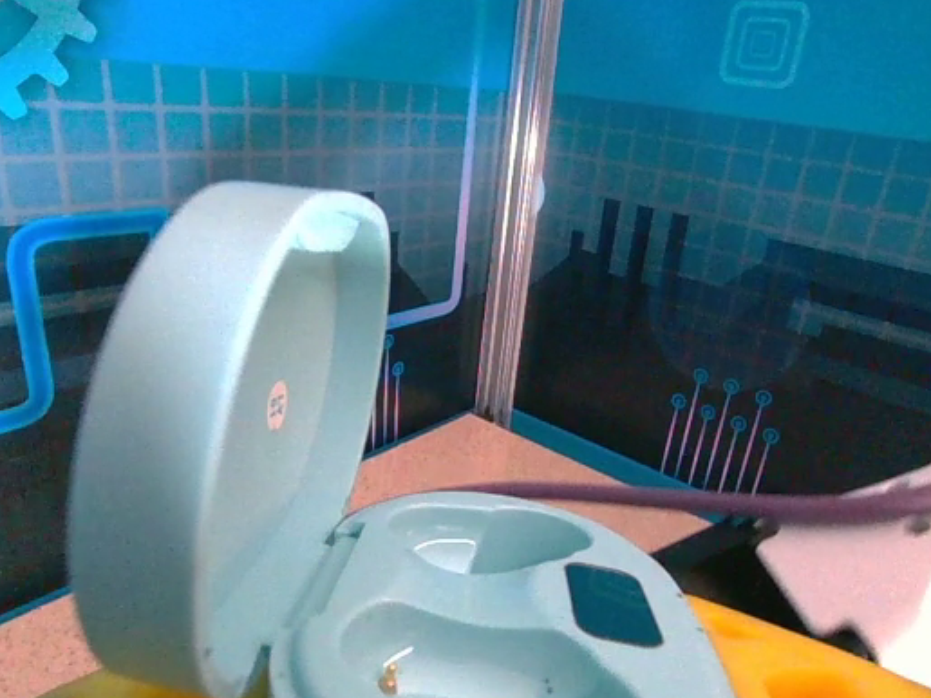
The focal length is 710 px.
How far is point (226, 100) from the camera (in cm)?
56.8
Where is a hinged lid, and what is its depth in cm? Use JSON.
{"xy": [261, 279], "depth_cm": 4.9}
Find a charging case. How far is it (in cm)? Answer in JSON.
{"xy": [465, 650], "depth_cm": 6.2}
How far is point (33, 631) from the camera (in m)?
0.53
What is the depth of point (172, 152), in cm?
54.8
